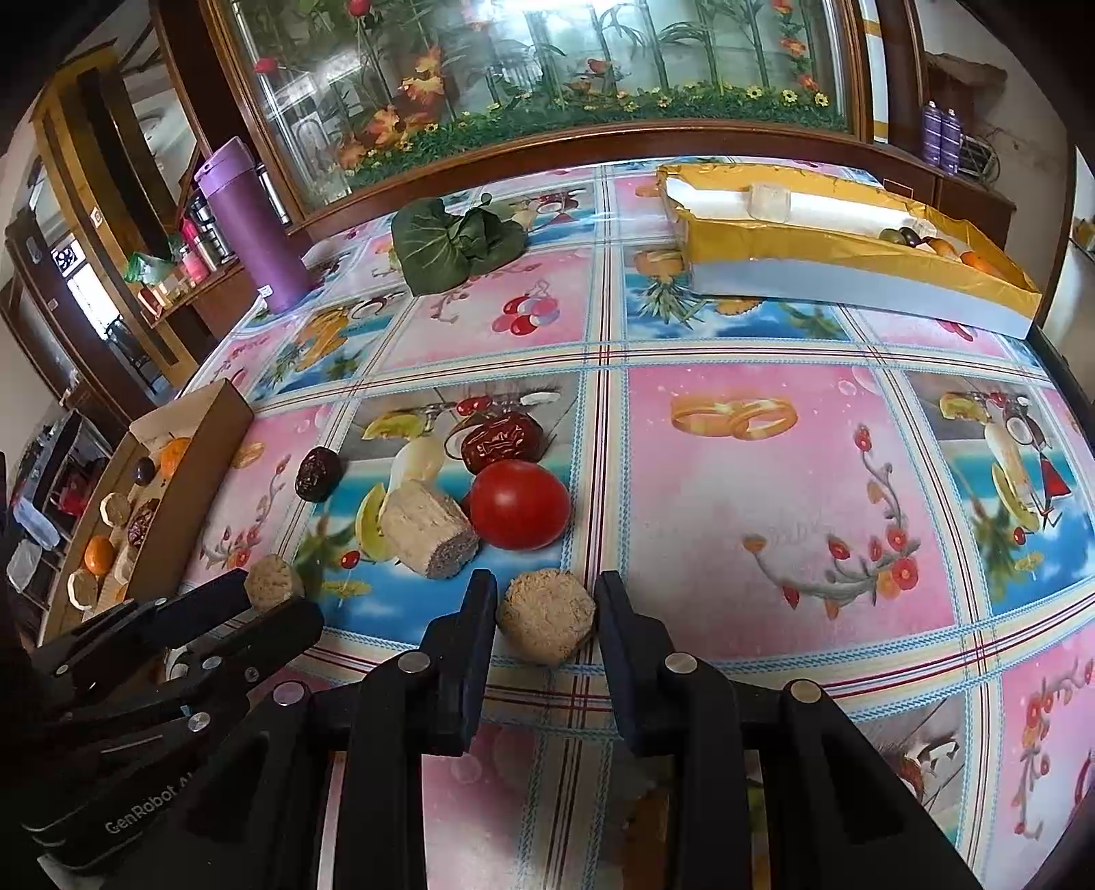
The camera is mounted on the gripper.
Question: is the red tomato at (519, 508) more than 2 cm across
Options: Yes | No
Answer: Yes

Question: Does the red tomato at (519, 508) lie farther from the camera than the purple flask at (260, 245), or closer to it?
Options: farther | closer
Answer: closer

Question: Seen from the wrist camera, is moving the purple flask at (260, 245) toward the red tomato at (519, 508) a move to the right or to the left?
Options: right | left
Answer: right

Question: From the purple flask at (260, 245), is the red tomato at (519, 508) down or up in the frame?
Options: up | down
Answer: down

